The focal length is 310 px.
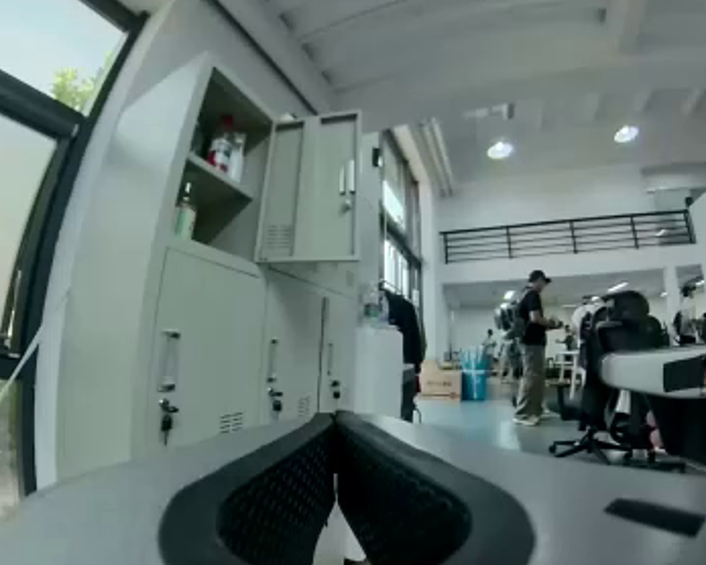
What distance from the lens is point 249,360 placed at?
67.0cm

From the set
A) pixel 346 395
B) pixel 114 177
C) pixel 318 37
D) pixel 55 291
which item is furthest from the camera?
pixel 318 37

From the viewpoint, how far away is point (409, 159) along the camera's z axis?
5.485 meters

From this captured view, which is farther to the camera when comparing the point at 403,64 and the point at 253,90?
the point at 403,64

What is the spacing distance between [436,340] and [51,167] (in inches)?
213.28

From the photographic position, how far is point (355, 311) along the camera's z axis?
123.8 cm

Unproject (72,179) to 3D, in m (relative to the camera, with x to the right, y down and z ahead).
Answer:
(-0.946, -0.341, 0.764)

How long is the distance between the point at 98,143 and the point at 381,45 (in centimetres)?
160.8

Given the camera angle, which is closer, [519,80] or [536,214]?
[519,80]

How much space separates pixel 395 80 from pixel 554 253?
17.192ft

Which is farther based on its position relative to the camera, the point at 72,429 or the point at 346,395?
the point at 346,395

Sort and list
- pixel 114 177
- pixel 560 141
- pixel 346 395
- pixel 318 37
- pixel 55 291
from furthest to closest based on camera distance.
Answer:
pixel 560 141, pixel 318 37, pixel 346 395, pixel 55 291, pixel 114 177

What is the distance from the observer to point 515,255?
570.8 centimetres

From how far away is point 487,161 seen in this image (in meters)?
6.025

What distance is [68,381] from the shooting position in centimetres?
53.5

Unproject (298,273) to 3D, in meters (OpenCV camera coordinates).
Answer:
(-0.157, -0.026, 0.873)

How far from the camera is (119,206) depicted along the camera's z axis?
0.552 m

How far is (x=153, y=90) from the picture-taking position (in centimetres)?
63.1

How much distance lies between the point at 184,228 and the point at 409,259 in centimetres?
484.5

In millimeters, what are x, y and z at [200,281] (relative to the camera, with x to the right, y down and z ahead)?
(-295, 0, 553)

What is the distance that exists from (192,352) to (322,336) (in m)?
0.502

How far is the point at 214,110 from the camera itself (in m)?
0.713

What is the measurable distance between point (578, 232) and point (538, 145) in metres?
1.917
